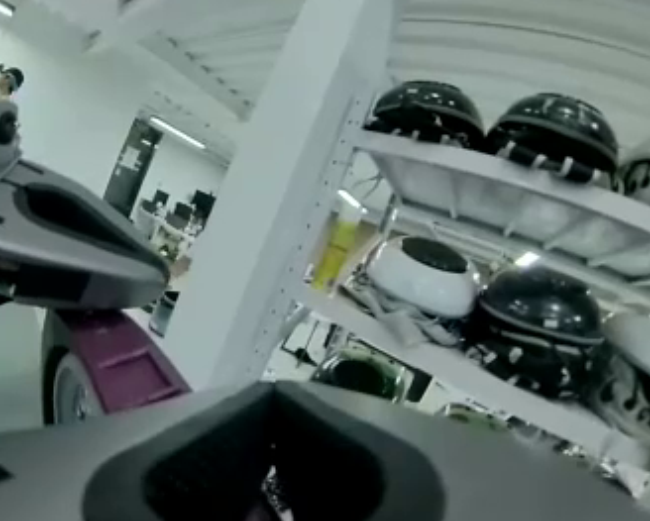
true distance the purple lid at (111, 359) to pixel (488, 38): 198.4 centimetres
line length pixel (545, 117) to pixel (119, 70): 446.5 centimetres
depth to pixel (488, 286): 72.3 centimetres
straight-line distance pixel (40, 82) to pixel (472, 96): 443.5 centimetres
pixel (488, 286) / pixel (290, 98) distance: 69.1 centimetres
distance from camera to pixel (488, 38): 130.4 centimetres
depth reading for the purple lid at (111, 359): 11.0 centimetres
